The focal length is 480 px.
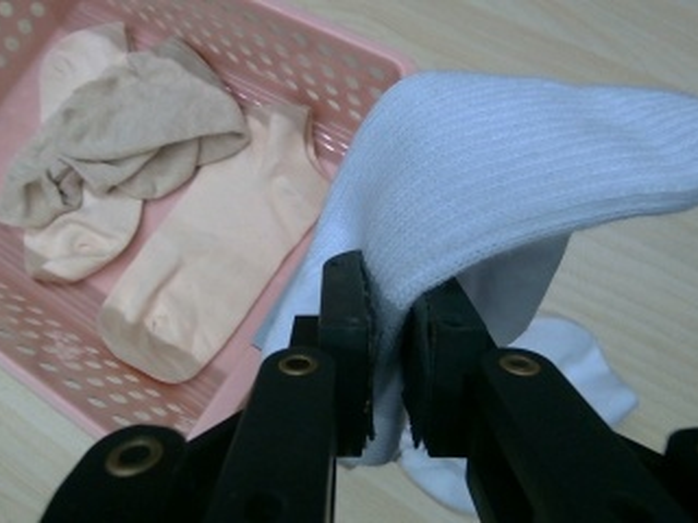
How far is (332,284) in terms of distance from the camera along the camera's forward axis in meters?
0.088

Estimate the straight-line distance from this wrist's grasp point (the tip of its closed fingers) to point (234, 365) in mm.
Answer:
184

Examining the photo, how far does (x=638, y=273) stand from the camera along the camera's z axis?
26.4 centimetres

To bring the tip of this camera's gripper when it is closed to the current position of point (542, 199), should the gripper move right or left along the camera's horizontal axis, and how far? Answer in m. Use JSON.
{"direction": "right", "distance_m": 0.026}

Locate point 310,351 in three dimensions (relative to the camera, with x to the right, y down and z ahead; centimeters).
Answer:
(-0.6, 1.4, 7.3)

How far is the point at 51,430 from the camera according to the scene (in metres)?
0.277

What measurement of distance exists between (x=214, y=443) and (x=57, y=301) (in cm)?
27.9

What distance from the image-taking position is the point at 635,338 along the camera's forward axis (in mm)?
257

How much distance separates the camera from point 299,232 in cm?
28.2

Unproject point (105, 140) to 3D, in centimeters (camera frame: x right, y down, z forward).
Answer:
(-14.9, -7.4, 28.7)

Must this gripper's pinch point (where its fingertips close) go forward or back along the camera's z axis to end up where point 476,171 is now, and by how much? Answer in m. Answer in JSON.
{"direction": "back", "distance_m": 0.027}

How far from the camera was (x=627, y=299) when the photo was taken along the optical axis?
261mm

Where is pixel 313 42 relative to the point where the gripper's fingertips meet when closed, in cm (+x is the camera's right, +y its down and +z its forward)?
(-2.4, -11.6, 12.2)

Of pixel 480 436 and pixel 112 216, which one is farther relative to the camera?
pixel 112 216

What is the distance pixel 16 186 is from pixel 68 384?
159mm

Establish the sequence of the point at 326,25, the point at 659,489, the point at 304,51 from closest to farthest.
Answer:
the point at 659,489
the point at 326,25
the point at 304,51

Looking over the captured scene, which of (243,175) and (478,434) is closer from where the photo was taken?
(478,434)

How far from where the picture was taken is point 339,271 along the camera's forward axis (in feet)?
0.305

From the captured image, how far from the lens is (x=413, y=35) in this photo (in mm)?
311

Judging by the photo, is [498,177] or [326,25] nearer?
[498,177]

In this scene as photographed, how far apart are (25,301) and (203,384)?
0.118 metres

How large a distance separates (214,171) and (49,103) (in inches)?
5.44

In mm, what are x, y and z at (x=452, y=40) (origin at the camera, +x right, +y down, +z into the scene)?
(67, -144, 308)

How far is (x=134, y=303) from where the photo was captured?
280 millimetres

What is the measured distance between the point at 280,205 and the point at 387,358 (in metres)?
0.206

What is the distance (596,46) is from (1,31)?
1.272 ft

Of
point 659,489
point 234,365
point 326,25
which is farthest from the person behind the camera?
point 234,365
